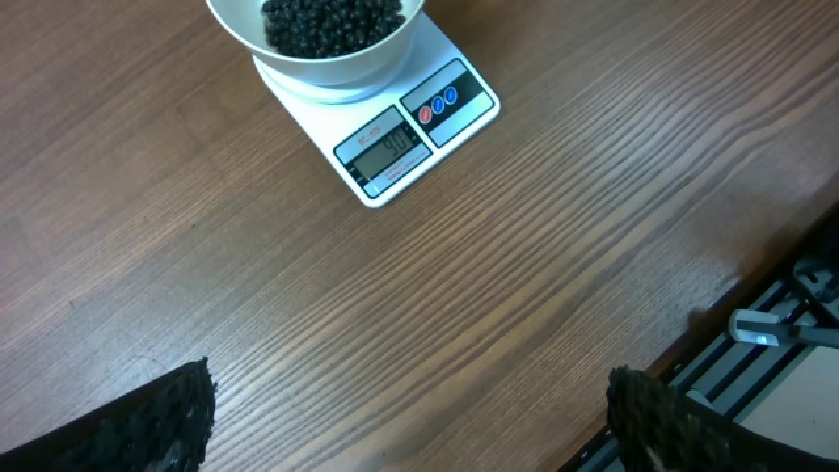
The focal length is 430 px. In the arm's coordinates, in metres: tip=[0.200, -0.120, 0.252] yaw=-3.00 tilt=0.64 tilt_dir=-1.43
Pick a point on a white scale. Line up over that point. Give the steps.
White scale: at (386, 135)
Spot straight below the gripper: (417, 335)
Error right in the image ~ -0.029 m
Error up in the image ~ 0.167 m
Image right, in the arm's axes = (cos(yaw), sin(yaw)) = (cos(-3.00), sin(-3.00)) = (-0.990, -0.141)
Image up, in the arm's axes = (-sin(yaw), cos(yaw)) = (0.141, -0.990)
Move = error right * image right + error up * image up = -0.029 * (-0.990, -0.141) + 0.167 * (0.141, -0.990) = (0.052, -0.161) m
Target = tip + move = (0.200, -0.120) + (0.052, -0.161) = (0.252, -0.281) m
Distance to move = sqrt(0.052**2 + (-0.161)**2) = 0.169 m
Lined up before the move (within 0.02 m)? 0.169 >= 0.02, so no
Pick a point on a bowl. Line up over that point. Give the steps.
Bowl: at (333, 71)
Spot straight below the gripper: (417, 335)
Error right in the image ~ -0.061 m
Error up in the image ~ 0.186 m
Image right, in the arm's axes = (cos(yaw), sin(yaw)) = (cos(-3.00), sin(-3.00)) = (-0.990, -0.141)
Image up, in the arm's axes = (-sin(yaw), cos(yaw)) = (0.141, -0.990)
Move = error right * image right + error up * image up = -0.061 * (-0.990, -0.141) + 0.186 * (0.141, -0.990) = (0.087, -0.176) m
Target = tip + move = (0.200, -0.120) + (0.087, -0.176) = (0.287, -0.296) m
Distance to move = sqrt(0.087**2 + (-0.176)**2) = 0.196 m
Lined up before the move (within 0.02 m)? 0.196 >= 0.02, so no
